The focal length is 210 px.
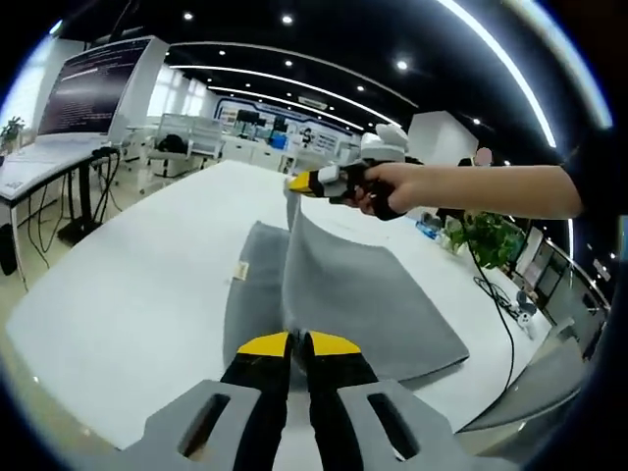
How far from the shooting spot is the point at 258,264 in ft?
1.01

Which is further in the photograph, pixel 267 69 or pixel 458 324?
pixel 267 69

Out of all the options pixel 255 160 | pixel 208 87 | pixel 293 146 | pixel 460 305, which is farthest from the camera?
pixel 208 87

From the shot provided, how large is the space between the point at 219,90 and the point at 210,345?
7.27 m

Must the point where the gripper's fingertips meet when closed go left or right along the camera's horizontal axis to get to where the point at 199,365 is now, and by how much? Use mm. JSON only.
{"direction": "left", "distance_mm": 92}

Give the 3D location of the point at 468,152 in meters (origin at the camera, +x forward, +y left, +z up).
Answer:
(2.682, -2.938, 1.573)

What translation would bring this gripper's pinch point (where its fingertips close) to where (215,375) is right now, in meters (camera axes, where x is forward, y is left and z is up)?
(0.014, 0.076, -0.067)

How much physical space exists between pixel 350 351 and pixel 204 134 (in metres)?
2.93

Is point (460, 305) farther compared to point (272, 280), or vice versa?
point (460, 305)

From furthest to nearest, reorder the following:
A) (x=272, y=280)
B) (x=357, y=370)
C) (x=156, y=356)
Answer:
(x=272, y=280)
(x=156, y=356)
(x=357, y=370)

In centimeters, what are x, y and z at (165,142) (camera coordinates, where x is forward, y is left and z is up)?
(180.3, 163.9, 111.4)

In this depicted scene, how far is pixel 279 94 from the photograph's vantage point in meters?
5.13

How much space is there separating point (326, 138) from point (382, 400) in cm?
628.5

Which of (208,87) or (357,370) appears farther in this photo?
(208,87)

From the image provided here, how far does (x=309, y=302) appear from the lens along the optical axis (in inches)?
10.59

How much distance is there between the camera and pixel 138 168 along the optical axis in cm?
250.6

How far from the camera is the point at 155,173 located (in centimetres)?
252.2

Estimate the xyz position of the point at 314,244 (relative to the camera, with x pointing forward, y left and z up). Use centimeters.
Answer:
(43.0, -1.5, -1.2)

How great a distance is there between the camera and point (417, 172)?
0.712ft

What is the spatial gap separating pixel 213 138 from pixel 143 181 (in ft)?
3.85

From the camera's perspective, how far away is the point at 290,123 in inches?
210.20

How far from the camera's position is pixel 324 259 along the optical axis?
38.9 centimetres

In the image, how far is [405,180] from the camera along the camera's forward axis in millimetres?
227

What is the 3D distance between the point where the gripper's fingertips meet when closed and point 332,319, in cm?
14.5

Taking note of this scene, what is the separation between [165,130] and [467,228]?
3.06 meters

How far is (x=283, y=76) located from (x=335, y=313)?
18.025ft

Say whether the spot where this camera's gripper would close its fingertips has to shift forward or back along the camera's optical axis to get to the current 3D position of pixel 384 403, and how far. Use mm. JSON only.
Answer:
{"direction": "back", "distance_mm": 74}
